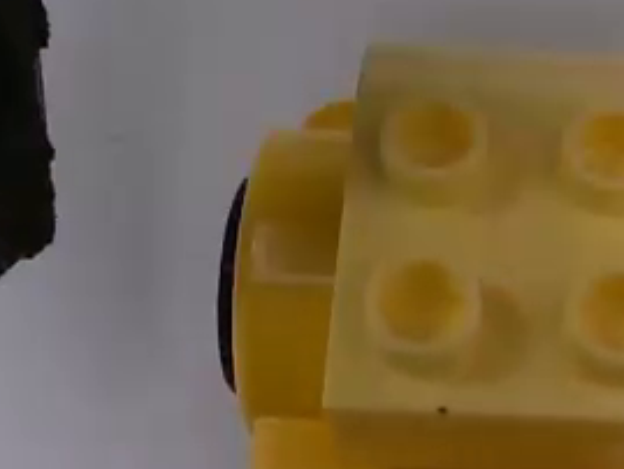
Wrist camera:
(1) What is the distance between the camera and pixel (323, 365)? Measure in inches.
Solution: Approx. 3.7 inches
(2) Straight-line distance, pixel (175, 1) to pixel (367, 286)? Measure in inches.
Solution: Approx. 3.5 inches
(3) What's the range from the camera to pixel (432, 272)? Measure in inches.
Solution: Approx. 3.1 inches
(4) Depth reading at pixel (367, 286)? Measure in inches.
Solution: Approx. 3.1 inches
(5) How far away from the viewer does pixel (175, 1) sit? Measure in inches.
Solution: Approx. 6.0 inches
